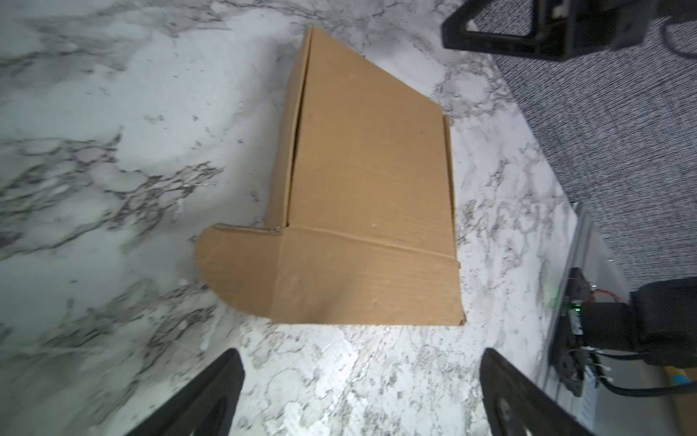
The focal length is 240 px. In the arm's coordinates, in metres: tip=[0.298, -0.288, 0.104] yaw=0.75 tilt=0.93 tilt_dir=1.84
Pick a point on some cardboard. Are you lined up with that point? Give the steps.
Cardboard: pixel (349, 258)
Spot straight below the gripper: (288, 338)
Error right in the image ≈ 0.018 m
Error up in the image ≈ 0.046 m
Image right, in the arm's axes = (cos(yaw), sin(yaw)) = (cos(0.75), sin(0.75)) = (0.732, 0.682)
Image up, in the arm's axes = (-sin(yaw), cos(yaw)) = (-0.682, 0.732)
Move = error right × image right + error up × image up = 0.018 × (0.732, 0.682) + 0.046 × (-0.682, 0.732) = (-0.018, 0.046) m
Target = tip + move = (0.298, -0.288) + (-0.018, 0.046) = (0.280, -0.242) m
Distance to move = √((-0.018)² + 0.046²) = 0.049 m
Lined up (within 0.02 m)? 0.049 ≥ 0.02, so no
